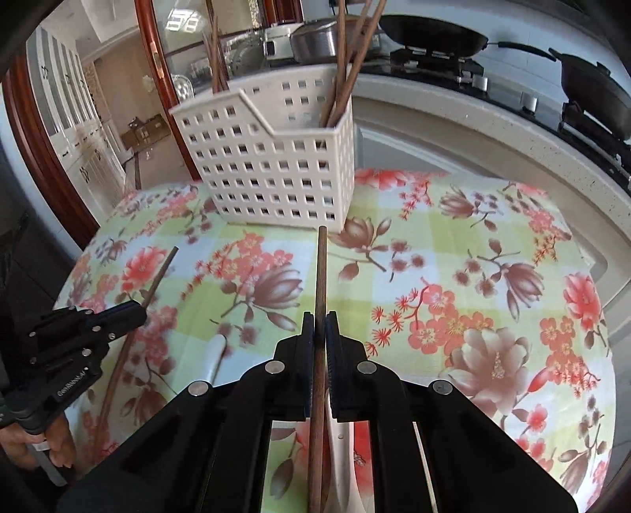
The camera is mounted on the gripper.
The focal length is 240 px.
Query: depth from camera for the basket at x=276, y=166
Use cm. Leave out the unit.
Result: 18.6
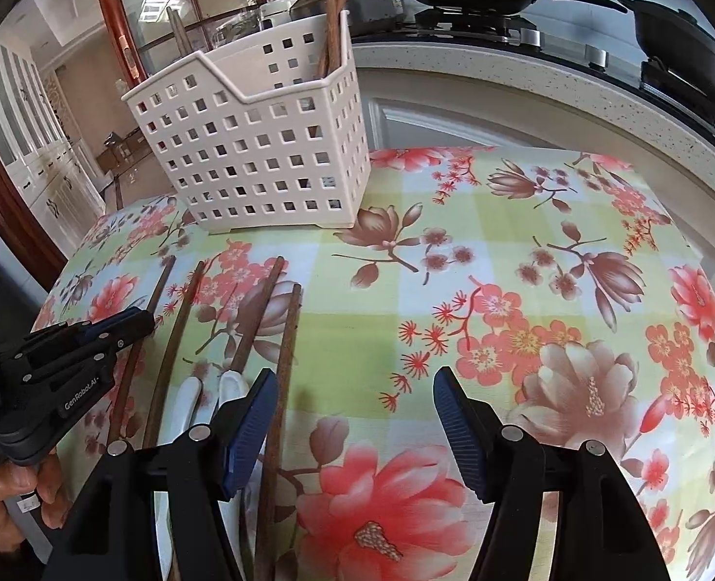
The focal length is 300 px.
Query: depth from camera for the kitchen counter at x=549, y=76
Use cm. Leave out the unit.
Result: 21.1
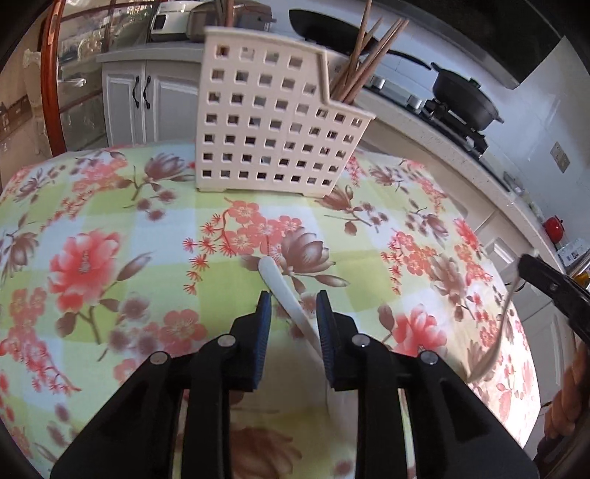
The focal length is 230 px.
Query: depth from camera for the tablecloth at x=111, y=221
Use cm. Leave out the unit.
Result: 15.0
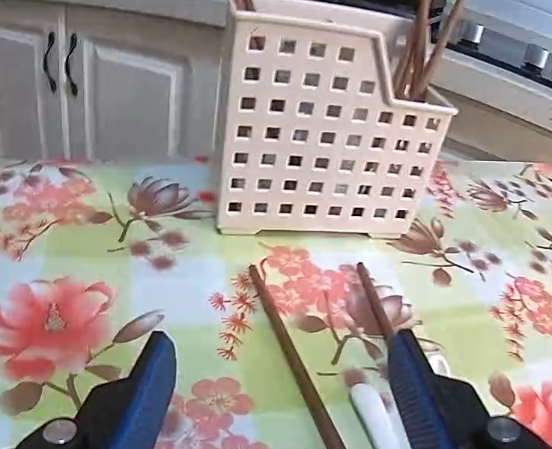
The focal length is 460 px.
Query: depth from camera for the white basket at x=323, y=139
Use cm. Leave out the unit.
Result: 27.7
